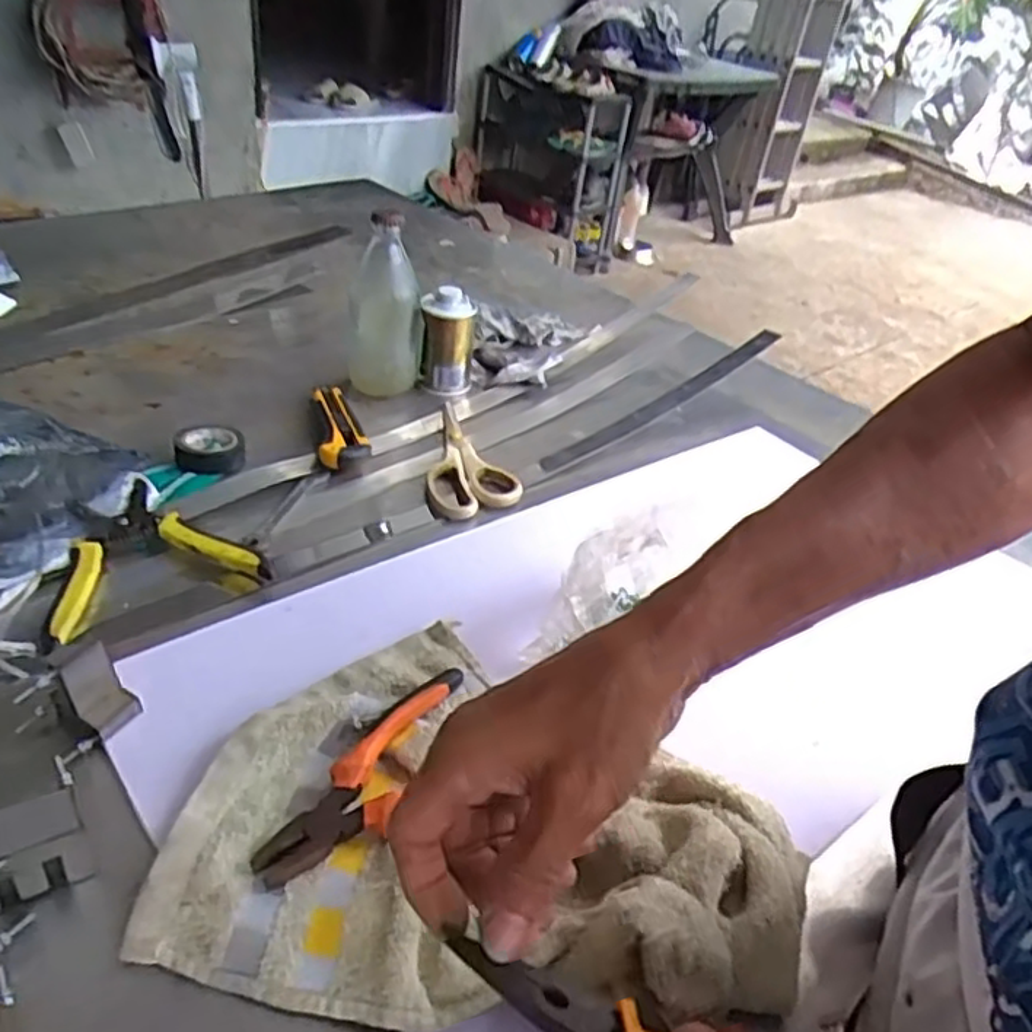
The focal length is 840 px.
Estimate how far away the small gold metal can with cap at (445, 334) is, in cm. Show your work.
Edges: (448, 285), (448, 398)
Physical span ≈ 11.1 cm
Apparent span = 398 - 285 = 113 px
Depth = focal length · physical span / apparent span = 840 · 11.1 / 113 = 82.5 cm
